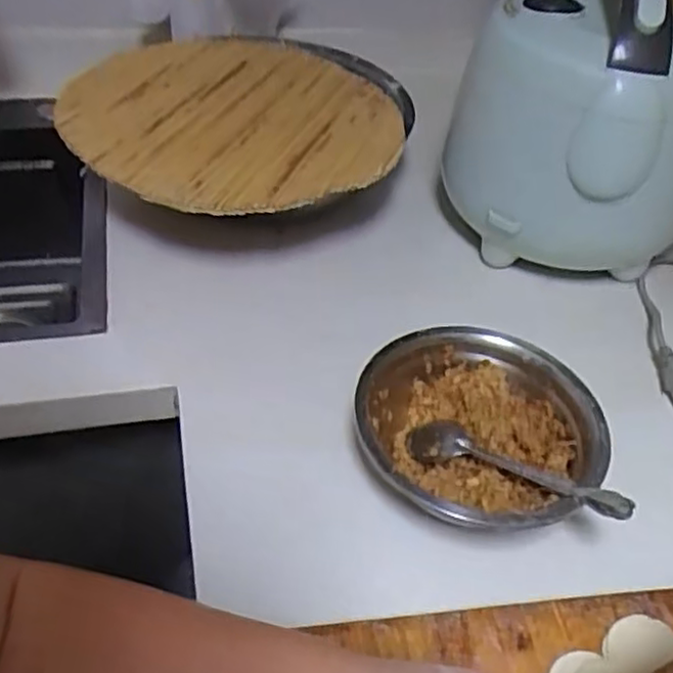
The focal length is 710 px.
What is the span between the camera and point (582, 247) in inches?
25.92

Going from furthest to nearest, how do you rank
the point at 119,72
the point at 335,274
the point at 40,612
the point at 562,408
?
the point at 119,72 → the point at 335,274 → the point at 562,408 → the point at 40,612

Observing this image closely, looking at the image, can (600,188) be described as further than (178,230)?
No

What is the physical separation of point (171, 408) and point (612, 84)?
44.5 cm

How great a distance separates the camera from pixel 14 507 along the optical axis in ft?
2.13

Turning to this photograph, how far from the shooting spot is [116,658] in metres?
0.35

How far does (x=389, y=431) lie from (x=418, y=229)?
28.6 cm

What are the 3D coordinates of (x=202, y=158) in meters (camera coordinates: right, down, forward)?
(-0.122, -0.162, 0.642)

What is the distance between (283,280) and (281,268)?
21 mm

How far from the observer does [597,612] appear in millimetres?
436

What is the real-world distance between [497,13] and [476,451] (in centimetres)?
41.5

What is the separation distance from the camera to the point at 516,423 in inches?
20.25

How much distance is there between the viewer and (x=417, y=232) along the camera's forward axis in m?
0.75

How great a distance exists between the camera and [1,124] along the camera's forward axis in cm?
84.5

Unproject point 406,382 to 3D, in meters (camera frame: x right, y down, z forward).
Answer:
(0.054, 0.035, 0.551)

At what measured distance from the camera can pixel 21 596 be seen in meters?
0.38

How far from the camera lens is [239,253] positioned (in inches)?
28.60

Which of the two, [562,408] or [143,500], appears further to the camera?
[143,500]

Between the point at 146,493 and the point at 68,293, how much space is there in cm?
36.9

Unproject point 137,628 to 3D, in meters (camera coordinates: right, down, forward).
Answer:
(-0.103, 0.151, 0.366)

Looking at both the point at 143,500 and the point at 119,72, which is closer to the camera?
the point at 143,500

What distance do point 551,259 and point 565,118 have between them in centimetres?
13.1

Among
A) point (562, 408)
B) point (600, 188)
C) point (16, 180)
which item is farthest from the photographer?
point (16, 180)
